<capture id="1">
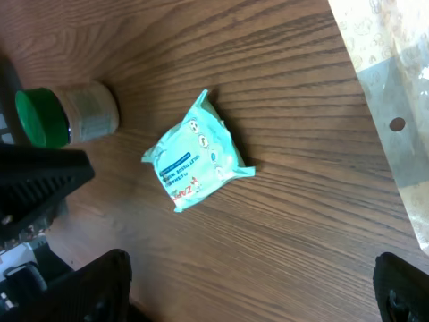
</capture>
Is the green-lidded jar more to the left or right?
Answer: left
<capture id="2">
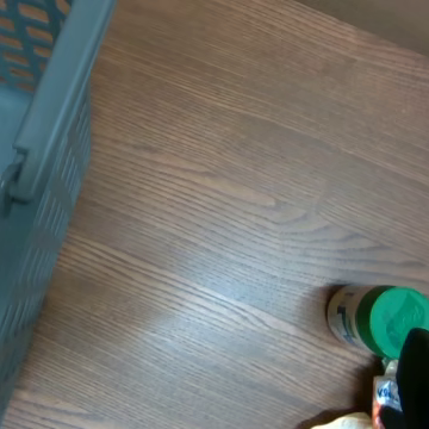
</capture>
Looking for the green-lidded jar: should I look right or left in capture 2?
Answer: right
